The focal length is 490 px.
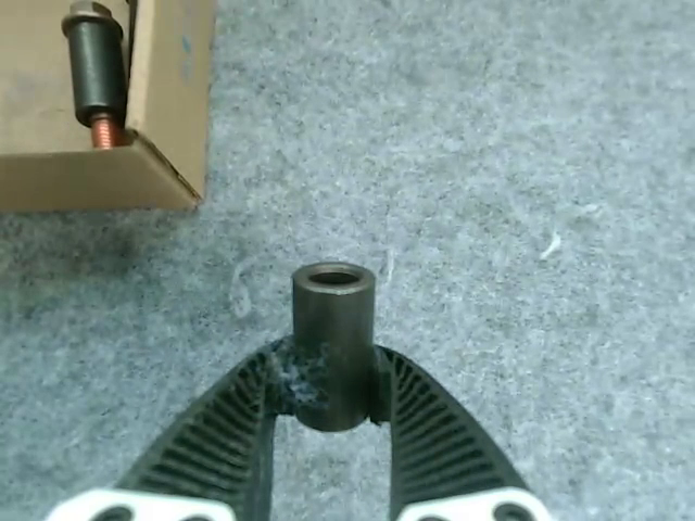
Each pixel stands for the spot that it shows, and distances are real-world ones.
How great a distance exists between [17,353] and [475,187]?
0.570ft

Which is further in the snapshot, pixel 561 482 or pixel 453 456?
pixel 561 482

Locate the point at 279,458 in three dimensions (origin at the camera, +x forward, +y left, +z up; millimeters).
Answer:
(162, 27, -65)

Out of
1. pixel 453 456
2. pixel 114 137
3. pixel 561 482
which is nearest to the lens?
pixel 453 456

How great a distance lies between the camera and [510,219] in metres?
0.180

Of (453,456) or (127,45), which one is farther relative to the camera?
(127,45)

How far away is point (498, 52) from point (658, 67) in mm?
63

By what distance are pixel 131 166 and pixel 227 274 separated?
0.049m

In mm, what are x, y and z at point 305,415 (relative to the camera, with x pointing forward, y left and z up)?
(109, 12, -34)

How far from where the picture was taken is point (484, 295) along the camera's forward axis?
174mm

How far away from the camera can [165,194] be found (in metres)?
0.170

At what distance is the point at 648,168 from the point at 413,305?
103 mm

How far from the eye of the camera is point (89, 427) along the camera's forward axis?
0.542 ft

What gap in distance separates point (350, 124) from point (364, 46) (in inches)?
1.38

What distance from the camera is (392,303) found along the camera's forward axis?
0.173m

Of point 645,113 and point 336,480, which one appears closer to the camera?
point 336,480

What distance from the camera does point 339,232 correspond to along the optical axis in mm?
180

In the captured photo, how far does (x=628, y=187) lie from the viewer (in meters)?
0.182

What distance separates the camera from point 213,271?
0.580ft

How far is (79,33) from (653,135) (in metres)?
0.217

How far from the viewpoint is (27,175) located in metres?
0.149

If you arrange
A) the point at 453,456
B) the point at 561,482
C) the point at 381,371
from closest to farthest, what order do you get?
the point at 453,456, the point at 381,371, the point at 561,482

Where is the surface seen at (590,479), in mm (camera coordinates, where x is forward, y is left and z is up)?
(159, -74, -71)
